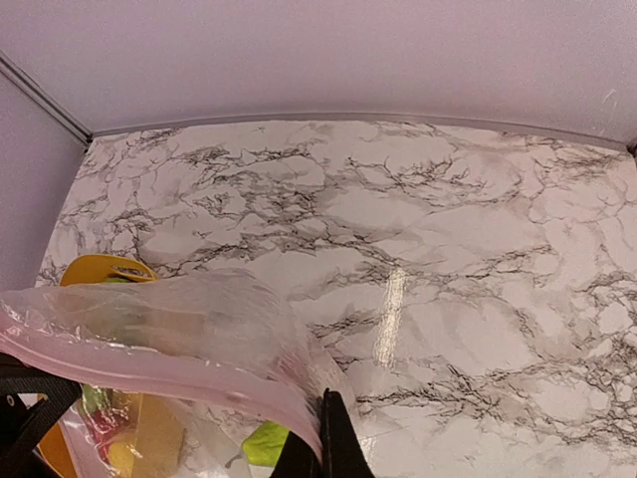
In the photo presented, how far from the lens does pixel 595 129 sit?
0.388 metres

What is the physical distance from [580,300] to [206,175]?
580mm

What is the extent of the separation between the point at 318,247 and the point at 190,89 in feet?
1.217

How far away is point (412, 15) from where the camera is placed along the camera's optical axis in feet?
1.116

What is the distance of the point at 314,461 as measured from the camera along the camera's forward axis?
0.207 feet

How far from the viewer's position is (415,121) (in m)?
0.481

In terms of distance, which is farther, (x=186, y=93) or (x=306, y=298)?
(x=186, y=93)

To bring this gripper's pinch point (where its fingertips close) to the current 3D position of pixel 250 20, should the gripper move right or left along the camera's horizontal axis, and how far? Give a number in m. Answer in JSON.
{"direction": "left", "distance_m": 0.082}

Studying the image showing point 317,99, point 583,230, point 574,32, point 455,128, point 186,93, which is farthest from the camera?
point 186,93

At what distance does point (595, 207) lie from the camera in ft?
1.180

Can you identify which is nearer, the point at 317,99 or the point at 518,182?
the point at 518,182

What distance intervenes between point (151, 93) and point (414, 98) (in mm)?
477

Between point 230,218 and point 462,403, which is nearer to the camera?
point 462,403

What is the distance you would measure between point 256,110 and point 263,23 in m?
0.191

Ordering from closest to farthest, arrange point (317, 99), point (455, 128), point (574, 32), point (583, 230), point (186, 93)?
1. point (574, 32)
2. point (583, 230)
3. point (455, 128)
4. point (317, 99)
5. point (186, 93)

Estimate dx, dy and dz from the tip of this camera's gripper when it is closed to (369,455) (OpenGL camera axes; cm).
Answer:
(6.6, -19.8, -23.9)

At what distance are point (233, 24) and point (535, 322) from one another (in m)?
0.547

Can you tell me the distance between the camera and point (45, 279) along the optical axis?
0.582 meters

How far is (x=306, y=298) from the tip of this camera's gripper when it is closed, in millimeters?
332

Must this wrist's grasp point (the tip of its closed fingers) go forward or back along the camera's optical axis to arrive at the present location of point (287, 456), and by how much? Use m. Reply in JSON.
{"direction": "back", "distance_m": 0.030}

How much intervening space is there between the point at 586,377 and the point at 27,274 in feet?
3.392

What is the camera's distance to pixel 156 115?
633 millimetres

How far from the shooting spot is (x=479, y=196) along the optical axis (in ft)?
1.357

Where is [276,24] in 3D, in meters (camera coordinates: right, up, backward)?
(-0.046, 0.281, -0.396)

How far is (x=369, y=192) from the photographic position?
45.6 centimetres

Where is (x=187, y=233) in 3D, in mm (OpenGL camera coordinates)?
(-191, 4, -512)

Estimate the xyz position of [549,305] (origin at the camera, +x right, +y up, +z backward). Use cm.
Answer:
(28.9, -8.4, -33.9)
